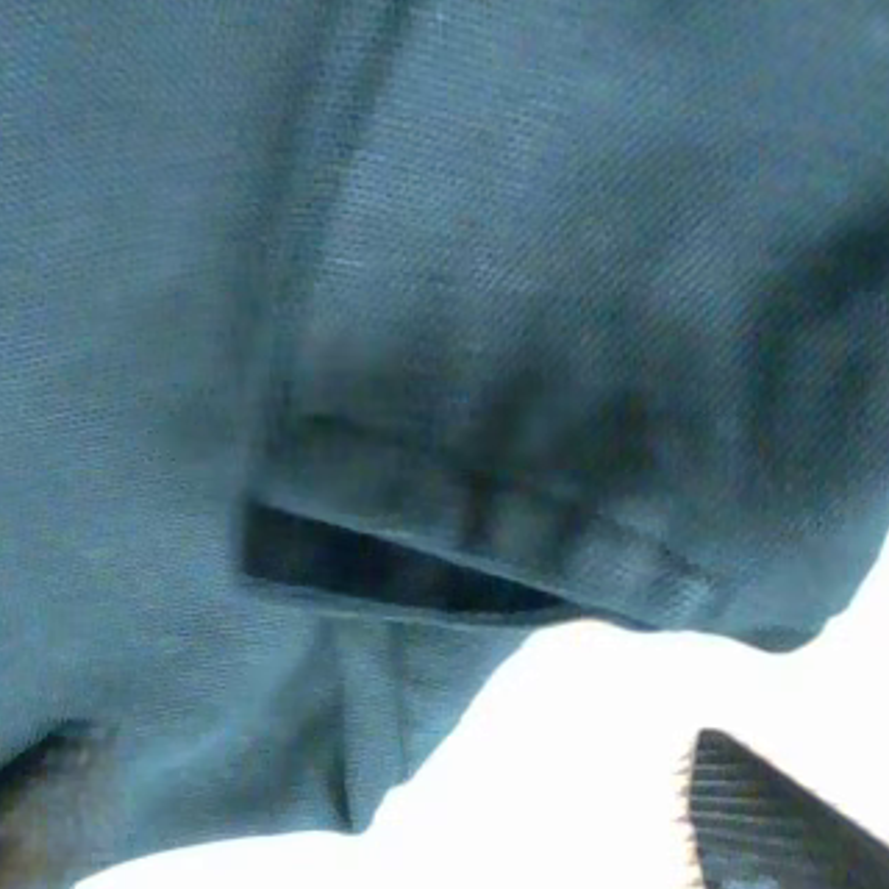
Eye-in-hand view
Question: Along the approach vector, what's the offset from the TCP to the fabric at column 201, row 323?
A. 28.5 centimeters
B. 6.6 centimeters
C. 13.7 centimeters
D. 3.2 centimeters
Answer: D

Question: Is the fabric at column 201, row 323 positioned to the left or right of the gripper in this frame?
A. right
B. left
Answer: B

